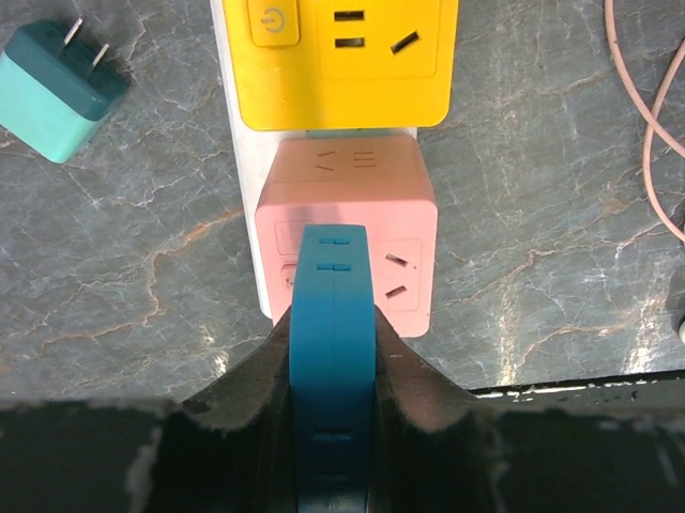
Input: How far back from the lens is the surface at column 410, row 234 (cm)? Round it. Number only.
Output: 15
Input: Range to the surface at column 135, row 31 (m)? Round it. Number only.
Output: 0.20
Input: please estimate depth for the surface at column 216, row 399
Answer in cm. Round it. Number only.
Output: 8
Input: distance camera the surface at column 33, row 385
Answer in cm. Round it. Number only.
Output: 33
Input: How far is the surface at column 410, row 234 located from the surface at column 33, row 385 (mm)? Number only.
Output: 325
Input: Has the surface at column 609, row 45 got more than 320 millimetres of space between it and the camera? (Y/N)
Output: N
